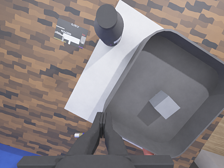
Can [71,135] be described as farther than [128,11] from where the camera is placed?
Yes

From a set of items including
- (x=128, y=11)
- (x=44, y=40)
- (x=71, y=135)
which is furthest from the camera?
(x=71, y=135)

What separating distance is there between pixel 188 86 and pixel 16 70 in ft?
1.699

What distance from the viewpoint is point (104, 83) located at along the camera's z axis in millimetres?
333

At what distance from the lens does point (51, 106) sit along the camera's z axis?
1.179 ft

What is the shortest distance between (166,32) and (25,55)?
387 mm

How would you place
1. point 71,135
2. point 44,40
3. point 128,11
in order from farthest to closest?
point 71,135 > point 44,40 > point 128,11

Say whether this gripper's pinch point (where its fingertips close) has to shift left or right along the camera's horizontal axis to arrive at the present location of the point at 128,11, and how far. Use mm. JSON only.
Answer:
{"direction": "right", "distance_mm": 53}

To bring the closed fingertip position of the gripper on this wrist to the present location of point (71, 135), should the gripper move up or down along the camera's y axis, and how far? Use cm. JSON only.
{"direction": "down", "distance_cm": 14.1}

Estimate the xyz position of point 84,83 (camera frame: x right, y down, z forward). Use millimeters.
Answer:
(-84, -3, 335)

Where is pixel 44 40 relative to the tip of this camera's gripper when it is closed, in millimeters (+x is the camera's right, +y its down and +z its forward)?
(-182, -162, 186)

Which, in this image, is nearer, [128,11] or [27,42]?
[128,11]

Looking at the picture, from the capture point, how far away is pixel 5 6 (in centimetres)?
29.2

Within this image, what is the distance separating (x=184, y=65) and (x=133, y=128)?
244 mm

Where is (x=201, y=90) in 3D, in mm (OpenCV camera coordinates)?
(265, 18, 324)

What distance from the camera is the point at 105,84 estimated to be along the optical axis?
1.095 ft

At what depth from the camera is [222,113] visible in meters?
0.344

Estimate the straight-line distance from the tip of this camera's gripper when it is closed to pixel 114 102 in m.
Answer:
0.221

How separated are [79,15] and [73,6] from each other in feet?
0.078

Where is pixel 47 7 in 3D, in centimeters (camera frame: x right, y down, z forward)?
(-17.2, -20.1, 28.9)

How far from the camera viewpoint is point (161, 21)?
287 millimetres

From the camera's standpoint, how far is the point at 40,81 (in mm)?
340

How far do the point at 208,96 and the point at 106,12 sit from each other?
0.372 metres

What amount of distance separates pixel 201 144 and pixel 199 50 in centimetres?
32.6

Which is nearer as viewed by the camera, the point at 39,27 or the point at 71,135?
the point at 39,27

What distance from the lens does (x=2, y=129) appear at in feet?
1.275

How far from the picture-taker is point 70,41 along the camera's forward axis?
30.7 cm
